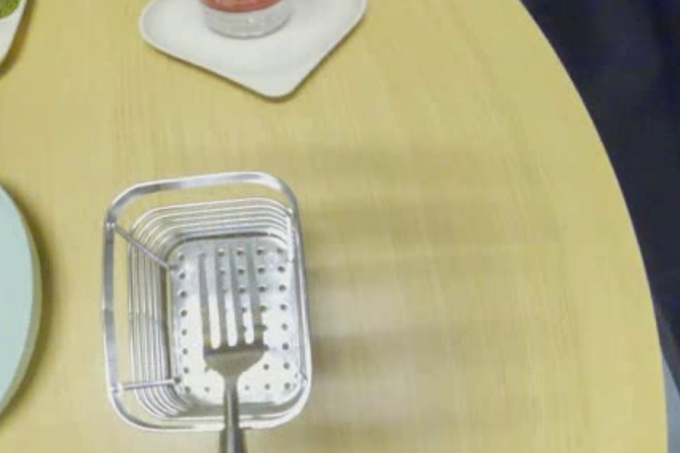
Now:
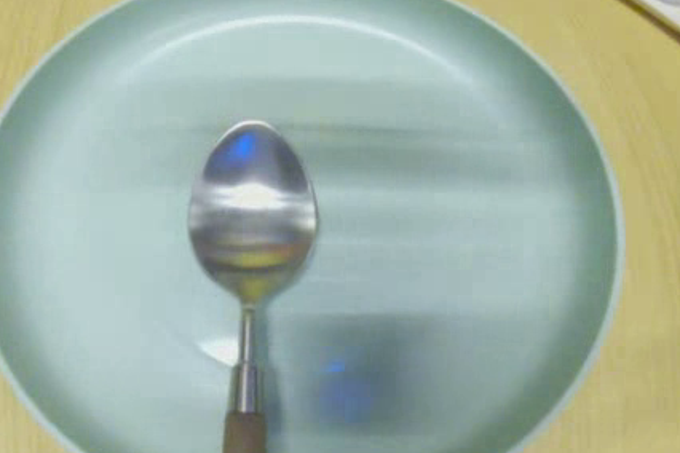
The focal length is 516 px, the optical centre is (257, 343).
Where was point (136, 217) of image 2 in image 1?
out of view
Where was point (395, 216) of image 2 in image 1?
out of view
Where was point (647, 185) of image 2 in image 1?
[123, 258]
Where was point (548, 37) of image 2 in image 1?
[85, 152]
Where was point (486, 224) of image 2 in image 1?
out of view
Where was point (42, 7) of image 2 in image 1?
out of view
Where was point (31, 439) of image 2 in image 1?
out of view
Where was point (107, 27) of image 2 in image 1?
out of view
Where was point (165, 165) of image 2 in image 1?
out of view
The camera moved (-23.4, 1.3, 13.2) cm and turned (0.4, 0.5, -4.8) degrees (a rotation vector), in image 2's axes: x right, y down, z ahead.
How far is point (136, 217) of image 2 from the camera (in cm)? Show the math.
Match in image 1: out of view, so can't triangulate
Depth by eye ≈ 15.5 cm
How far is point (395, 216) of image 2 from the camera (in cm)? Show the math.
Match in image 1: out of view, so can't triangulate
Depth by eye ≈ 15.4 cm
